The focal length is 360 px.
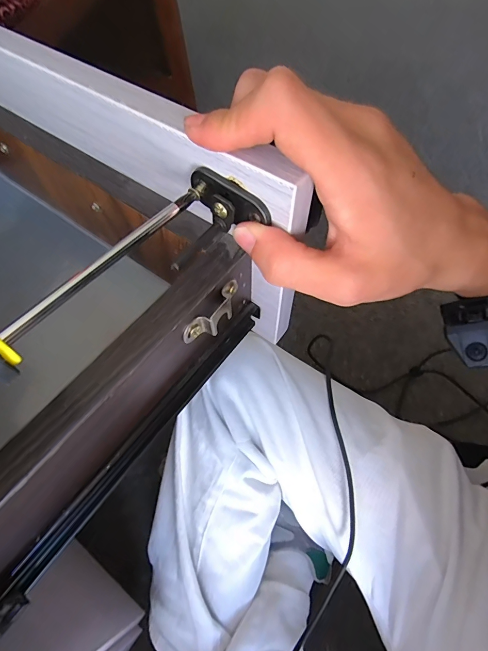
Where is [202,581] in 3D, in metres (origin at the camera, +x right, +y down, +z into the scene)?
(-0.046, 0.285, 0.404)

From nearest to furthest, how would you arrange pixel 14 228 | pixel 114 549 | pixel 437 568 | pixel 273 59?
pixel 14 228 → pixel 437 568 → pixel 114 549 → pixel 273 59

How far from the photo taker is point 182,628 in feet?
1.351

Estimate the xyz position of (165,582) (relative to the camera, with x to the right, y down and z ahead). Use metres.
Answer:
(-0.096, 0.315, 0.445)

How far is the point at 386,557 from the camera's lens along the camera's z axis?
1.248ft

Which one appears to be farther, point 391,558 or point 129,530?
point 129,530

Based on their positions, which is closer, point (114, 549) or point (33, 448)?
point (33, 448)

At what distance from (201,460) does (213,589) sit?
0.464ft

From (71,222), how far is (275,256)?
19.6 cm

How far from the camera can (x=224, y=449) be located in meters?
0.382

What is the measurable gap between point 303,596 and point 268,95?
0.520m

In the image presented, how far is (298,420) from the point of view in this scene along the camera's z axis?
0.385m

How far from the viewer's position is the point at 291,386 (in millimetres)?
394

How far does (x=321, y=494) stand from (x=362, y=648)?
0.919 feet

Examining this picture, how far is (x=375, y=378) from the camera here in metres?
0.653

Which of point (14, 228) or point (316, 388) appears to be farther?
point (316, 388)

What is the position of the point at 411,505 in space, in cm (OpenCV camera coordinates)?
(17.5, 18.8, 37.9)

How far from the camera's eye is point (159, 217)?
15.4 cm

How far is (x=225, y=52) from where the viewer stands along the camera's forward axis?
5.191 feet

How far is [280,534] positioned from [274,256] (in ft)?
1.405

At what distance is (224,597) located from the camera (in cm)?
40.3

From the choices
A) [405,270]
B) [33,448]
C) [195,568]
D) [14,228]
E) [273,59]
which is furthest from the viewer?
[273,59]

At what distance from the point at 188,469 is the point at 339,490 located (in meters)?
0.169
